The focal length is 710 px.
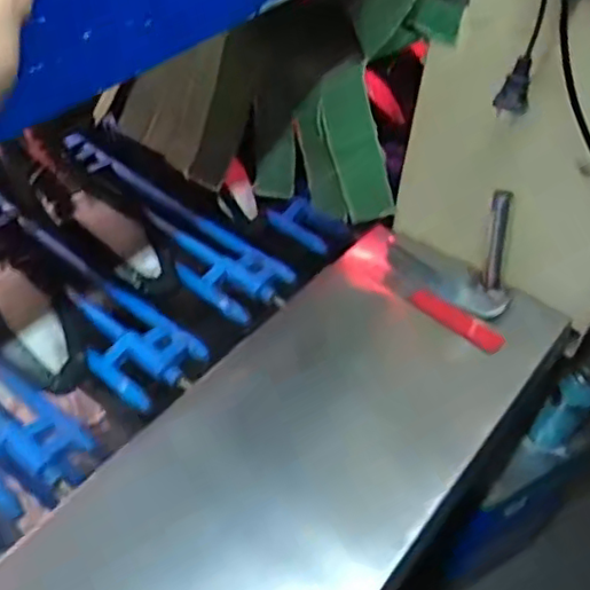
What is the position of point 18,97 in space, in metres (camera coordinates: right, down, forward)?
(-0.123, -0.088, 0.313)

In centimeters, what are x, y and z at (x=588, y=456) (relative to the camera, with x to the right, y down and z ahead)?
(53.6, 29.5, 130.0)

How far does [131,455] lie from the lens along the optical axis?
0.711m

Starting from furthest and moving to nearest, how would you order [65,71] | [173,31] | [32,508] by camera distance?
[32,508] > [173,31] > [65,71]

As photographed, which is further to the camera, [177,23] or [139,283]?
[139,283]

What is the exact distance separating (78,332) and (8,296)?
0.259ft

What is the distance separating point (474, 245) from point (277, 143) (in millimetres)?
260

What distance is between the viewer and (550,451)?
109.6cm

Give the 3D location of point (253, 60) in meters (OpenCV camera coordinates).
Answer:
(-0.046, -0.260, 0.773)

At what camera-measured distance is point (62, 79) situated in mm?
327

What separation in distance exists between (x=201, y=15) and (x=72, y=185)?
0.453 m

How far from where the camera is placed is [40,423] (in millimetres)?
663

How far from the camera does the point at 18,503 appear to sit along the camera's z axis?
2.038 feet

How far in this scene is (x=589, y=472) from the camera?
1.324 metres

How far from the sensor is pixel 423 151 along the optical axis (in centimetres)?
75.7

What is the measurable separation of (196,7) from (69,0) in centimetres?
8.5

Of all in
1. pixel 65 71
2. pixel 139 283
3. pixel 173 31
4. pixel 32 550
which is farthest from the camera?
pixel 139 283

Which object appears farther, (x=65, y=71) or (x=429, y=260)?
(x=429, y=260)

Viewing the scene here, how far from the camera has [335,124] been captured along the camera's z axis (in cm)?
70.2

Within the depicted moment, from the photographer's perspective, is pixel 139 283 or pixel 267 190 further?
pixel 267 190

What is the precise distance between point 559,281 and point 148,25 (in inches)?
21.45

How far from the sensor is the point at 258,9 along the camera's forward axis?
0.422 m

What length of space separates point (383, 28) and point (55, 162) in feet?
1.354
